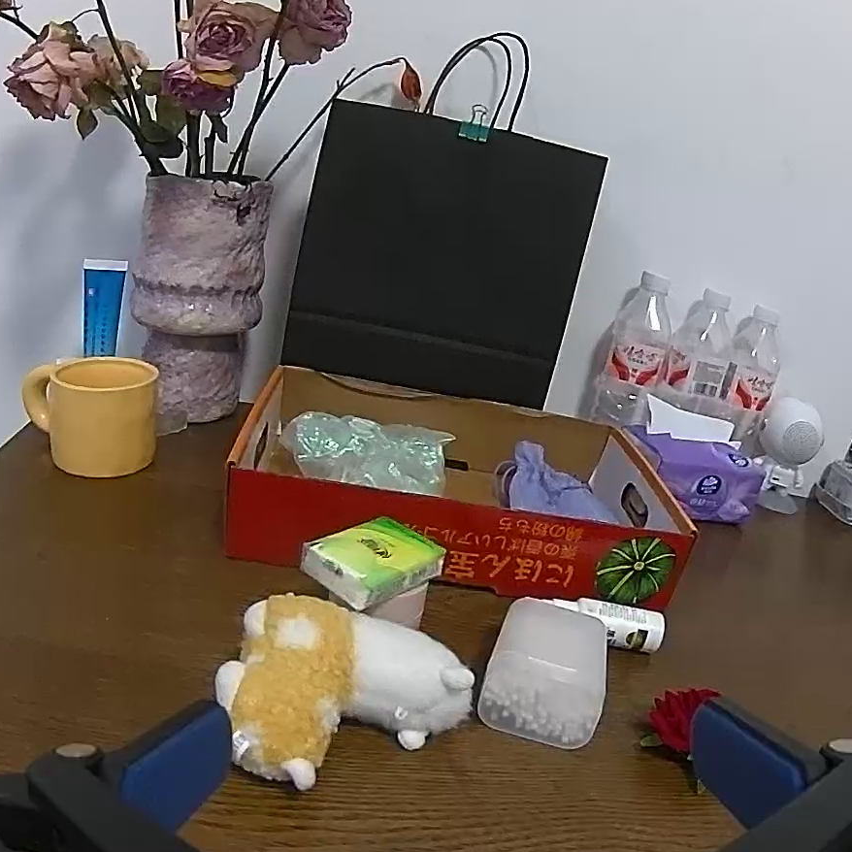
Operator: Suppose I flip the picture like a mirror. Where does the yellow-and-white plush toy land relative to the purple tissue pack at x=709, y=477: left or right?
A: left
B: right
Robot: B: right
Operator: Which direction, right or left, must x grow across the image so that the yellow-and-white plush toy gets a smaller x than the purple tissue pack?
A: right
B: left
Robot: A: right
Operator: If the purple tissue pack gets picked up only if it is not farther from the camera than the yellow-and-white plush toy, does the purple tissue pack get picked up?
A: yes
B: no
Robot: B: no
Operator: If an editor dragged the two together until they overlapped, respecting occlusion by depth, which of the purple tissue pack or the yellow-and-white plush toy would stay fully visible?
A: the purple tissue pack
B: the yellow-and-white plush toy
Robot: B: the yellow-and-white plush toy
